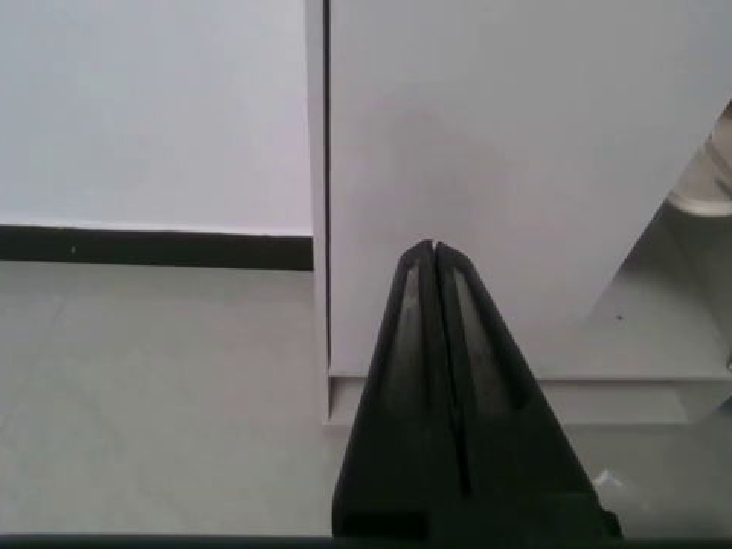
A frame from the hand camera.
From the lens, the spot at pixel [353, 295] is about 34.3 cm away.
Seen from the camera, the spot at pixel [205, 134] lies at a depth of 51.5 cm.
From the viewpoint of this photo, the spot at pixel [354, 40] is 21.4 cm away.
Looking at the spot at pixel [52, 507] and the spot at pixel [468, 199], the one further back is the spot at pixel [52, 507].
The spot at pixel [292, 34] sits 44.0 cm from the camera.
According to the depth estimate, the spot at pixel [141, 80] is 47.4 cm from the camera.
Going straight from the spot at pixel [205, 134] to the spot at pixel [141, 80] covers 7.3 cm.
